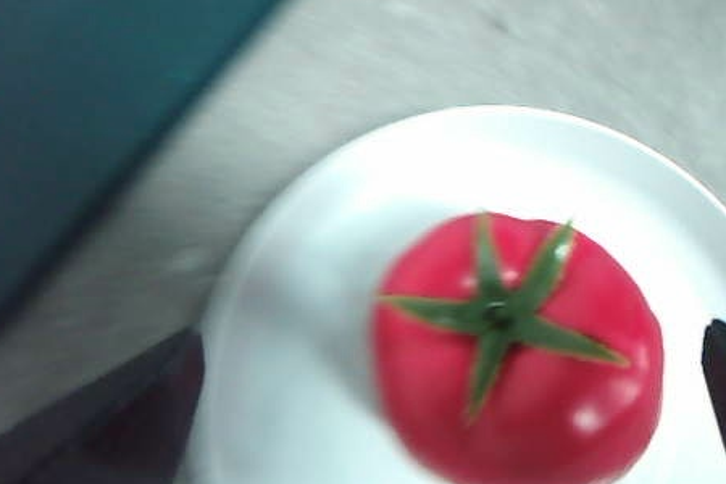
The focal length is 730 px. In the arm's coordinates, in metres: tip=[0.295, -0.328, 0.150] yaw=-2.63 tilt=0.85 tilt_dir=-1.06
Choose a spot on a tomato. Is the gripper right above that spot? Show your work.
Tomato: at (515, 355)
Spot straight below the gripper: (462, 409)
Offset right in the picture ≈ 0.013 m
Offset up in the picture ≈ 0.012 m
Picture right, in the arm's axes = (cos(yaw), sin(yaw)) = (cos(-2.63), sin(-2.63)) = (-0.872, -0.490)
Picture up, in the arm's axes = (-sin(yaw), cos(yaw)) = (0.490, -0.872)
Move = offset right × picture right + offset up × picture up = 0.013 × (-0.872, -0.490) + 0.012 × (0.490, -0.872) = (-0.005, -0.017) m
Target = tip + move = (0.295, -0.328) + (-0.005, -0.017) = (0.290, -0.345) m
Distance to move = √((-0.005)² + (-0.017)²) = 0.018 m
Lined up (within 0.02 m)? 0.018 < 0.02, so yes
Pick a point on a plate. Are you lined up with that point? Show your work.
Plate: at (315, 250)
Spot straight below the gripper: (462, 409)
Offset right in the picture ≈ -0.050 m
Offset up in the picture ≈ 0.062 m
Picture right, in the arm's axes = (cos(yaw), sin(yaw)) = (cos(-2.63), sin(-2.63)) = (-0.872, -0.490)
Picture up, in the arm's axes = (-sin(yaw), cos(yaw)) = (0.490, -0.872)
Move = offset right × picture right + offset up × picture up = -0.050 × (-0.872, -0.490) + 0.062 × (0.490, -0.872) = (0.074, -0.030) m
Target = tip + move = (0.295, -0.328) + (0.074, -0.030) = (0.369, -0.358) m
Distance to move = √(0.074² + (-0.030)²) = 0.080 m
Lined up (within 0.02 m)? 0.080 ≥ 0.02, so no
